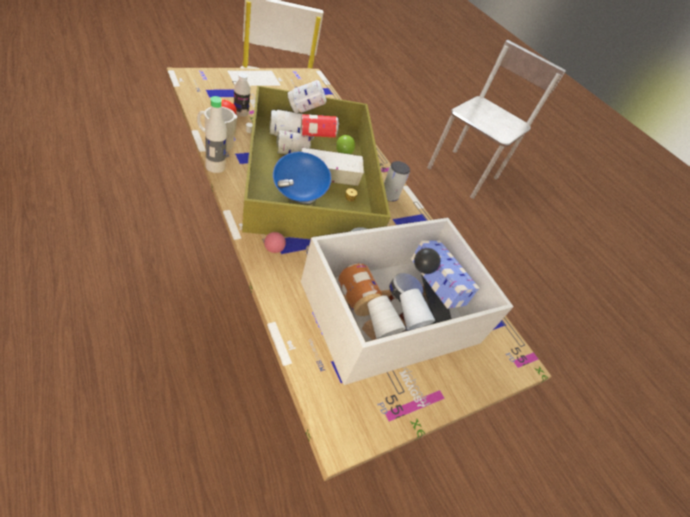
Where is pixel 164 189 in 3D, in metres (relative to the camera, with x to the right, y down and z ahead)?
(-1.006, -0.382, 2.407)

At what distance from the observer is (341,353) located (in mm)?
955

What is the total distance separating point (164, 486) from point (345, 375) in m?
0.974

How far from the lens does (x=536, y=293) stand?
99.88 inches

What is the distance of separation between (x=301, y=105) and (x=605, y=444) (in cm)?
198.7

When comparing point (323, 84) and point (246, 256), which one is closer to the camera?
point (246, 256)

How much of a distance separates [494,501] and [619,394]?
0.977 metres

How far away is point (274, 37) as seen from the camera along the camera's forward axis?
246.2cm

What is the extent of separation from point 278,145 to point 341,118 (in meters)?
0.324

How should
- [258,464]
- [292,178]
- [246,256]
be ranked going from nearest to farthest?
1. [246,256]
2. [292,178]
3. [258,464]

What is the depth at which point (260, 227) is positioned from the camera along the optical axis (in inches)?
47.02

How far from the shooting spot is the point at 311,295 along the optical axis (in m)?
1.077

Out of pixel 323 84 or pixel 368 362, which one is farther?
pixel 323 84

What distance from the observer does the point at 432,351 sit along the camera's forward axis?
1033 mm

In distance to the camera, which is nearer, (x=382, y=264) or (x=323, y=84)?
(x=382, y=264)

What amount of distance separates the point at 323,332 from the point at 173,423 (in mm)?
941

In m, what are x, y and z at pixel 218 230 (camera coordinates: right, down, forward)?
(-0.673, -0.149, 2.302)

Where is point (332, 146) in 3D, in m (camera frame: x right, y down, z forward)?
(-0.045, -0.409, 1.573)

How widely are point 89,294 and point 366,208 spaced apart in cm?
133.0

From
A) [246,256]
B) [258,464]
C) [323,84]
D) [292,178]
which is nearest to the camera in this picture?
[246,256]

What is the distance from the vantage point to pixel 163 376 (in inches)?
68.26

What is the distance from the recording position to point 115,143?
8.415 ft

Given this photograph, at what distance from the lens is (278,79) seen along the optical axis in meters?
1.806
